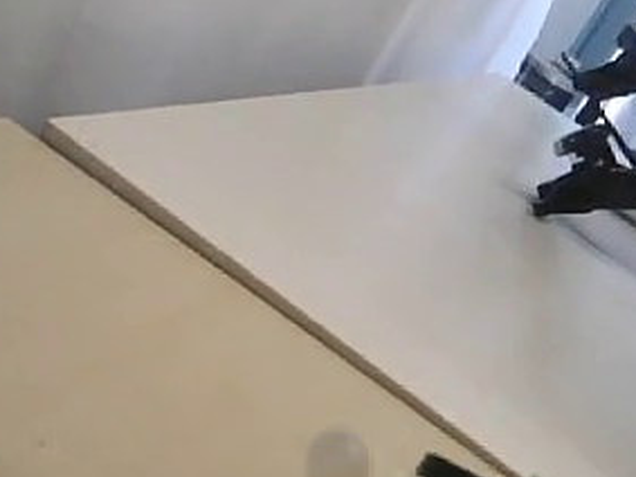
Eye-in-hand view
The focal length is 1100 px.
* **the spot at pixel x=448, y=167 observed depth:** 144.3 centimeters
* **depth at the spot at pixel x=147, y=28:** 110.9 centimeters
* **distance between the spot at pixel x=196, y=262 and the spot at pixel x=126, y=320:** 13.6 centimeters
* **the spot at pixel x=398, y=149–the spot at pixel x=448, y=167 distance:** 8.4 centimeters
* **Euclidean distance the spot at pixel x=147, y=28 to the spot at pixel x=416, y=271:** 35.8 centimeters
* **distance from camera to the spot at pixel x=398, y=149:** 139.7 centimeters
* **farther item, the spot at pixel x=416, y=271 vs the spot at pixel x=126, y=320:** The spot at pixel x=416, y=271
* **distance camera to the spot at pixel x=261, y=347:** 83.4 centimeters
